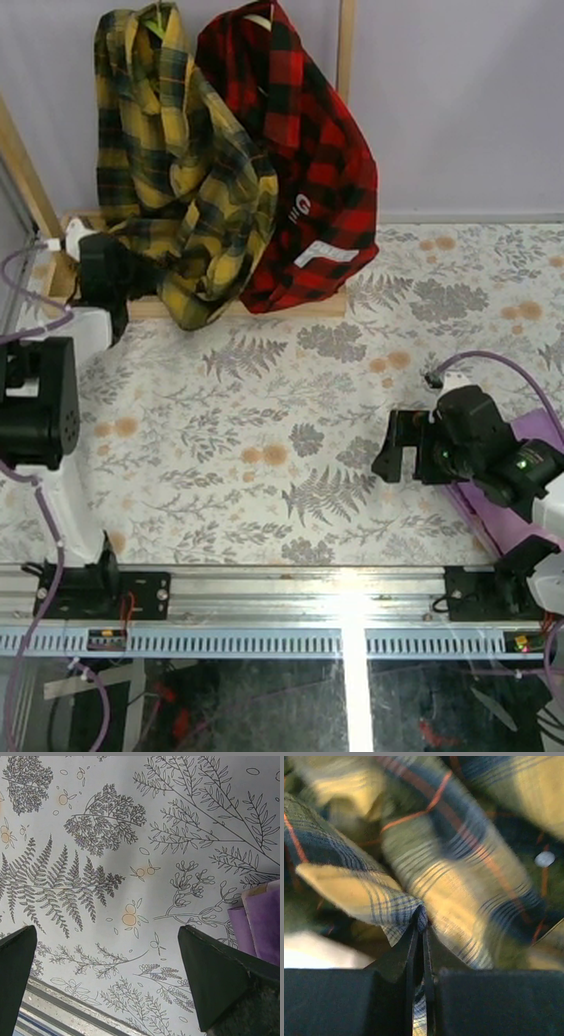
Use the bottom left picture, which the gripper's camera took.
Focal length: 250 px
(1) How much approach distance remains between the fingertips and the purple cloth near (x=277, y=925), in inches?
Solution: 0.3
(2) Compute the lateral displacement of the purple cloth near (x=277, y=925) from the center of the fingertips. Use inches.
Solution: 4.3 to the right
